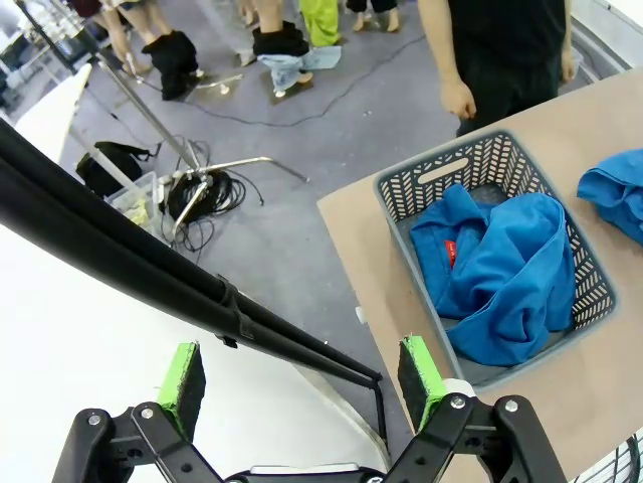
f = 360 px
* **distance camera to the red tag at (451, 251):** 50.8 cm
* **distance camera to point (365, 105):** 187.5 cm
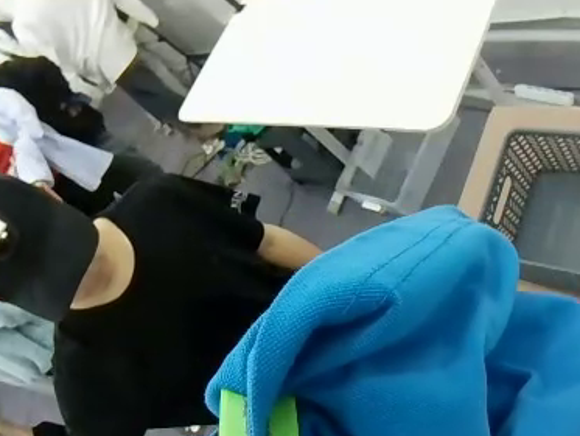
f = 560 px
* **distance camera to point (101, 416):** 81.4 cm
* **distance camera to point (482, 179):** 102.3 cm
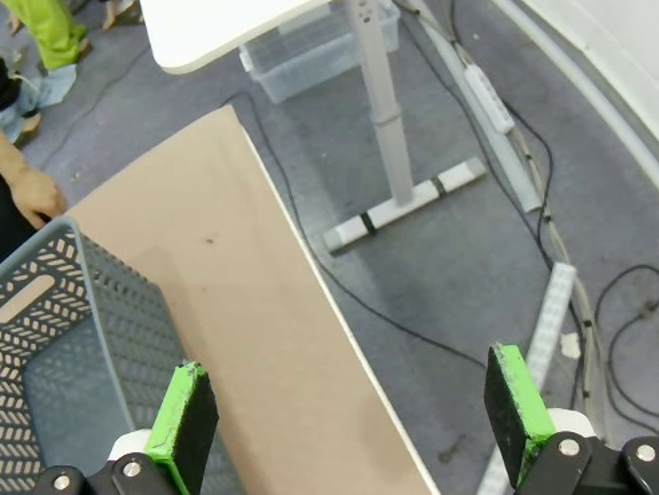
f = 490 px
* **distance camera to the floor at (628, 304):** 117.6 cm
* **distance camera to point (63, 189):** 177.8 cm
